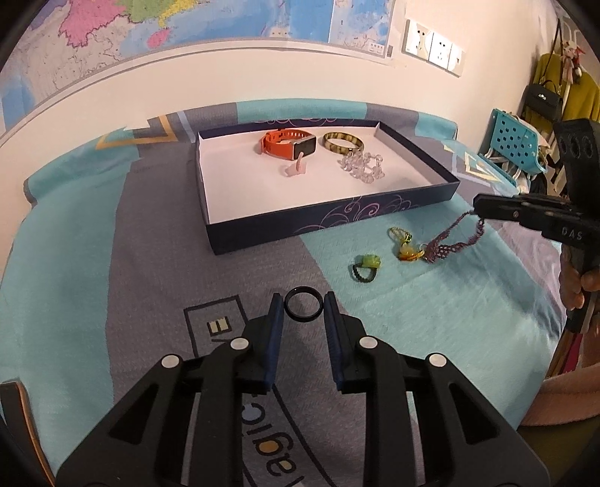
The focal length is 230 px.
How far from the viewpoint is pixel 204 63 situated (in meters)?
0.246

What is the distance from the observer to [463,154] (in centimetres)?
40.6

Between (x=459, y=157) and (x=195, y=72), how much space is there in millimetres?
521

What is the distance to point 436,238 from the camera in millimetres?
204

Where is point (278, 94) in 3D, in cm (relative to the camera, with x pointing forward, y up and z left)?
(33.2, 24.9, 3.9)

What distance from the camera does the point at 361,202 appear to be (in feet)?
0.618

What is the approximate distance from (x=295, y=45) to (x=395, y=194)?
303 mm

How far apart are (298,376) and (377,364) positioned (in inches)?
2.69

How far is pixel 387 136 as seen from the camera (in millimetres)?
341

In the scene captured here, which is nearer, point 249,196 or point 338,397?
point 338,397

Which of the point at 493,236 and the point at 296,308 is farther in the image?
the point at 493,236

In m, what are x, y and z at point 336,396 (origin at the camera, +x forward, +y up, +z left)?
(0.110, -0.089, -0.020)

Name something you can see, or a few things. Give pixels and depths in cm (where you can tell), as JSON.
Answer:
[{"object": "navy cardboard tray", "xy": [338, 217], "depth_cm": 19.3}, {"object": "purple beaded chain", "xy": [444, 249]}, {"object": "mottled olive bangle", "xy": [343, 143]}, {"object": "black ring", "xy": [303, 309]}, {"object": "orange rubber watch", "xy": [287, 144], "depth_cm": 25.2}, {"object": "cloth-covered table", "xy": [113, 225], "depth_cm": 17.4}]

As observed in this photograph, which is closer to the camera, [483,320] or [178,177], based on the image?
[483,320]

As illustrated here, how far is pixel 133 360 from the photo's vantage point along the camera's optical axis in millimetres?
103

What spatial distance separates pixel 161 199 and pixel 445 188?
1.045 ft

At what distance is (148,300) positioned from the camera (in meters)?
0.134

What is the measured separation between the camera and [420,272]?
6.95 inches
